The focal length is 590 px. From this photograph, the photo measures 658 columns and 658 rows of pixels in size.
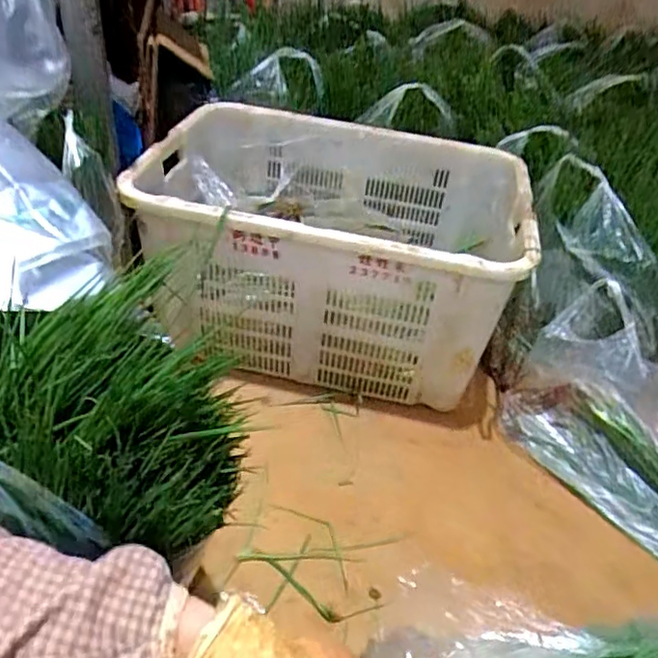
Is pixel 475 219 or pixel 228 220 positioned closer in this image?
pixel 228 220

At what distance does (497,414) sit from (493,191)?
0.47 metres

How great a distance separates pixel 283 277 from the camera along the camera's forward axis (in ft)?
3.18

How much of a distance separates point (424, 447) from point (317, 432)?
0.634 feet

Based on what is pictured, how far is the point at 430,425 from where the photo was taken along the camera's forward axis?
3.526 feet

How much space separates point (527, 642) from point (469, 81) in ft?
3.85

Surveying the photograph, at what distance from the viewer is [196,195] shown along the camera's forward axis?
1111 millimetres

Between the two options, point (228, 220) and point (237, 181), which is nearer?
point (228, 220)

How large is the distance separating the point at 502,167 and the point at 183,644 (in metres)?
1.09

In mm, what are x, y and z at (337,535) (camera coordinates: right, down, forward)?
(12, 312, 886)

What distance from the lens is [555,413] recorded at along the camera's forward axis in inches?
40.49

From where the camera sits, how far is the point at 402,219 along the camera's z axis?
50.67 inches

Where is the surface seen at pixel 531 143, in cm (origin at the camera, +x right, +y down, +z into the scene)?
(40.5, -37.2, 117.6)

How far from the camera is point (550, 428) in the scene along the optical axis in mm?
1027

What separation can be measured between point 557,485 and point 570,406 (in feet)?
0.45

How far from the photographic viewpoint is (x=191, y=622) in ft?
1.00

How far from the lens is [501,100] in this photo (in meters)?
1.45

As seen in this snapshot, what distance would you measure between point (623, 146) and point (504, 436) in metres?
0.59

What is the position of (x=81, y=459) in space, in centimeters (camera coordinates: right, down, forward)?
(-18.9, 10.0, 44.9)

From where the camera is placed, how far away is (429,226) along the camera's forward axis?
1.30 m

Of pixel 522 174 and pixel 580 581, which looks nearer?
pixel 580 581

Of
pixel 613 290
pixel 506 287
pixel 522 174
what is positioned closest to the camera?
pixel 506 287

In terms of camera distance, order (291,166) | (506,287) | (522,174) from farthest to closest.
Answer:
(291,166), (522,174), (506,287)
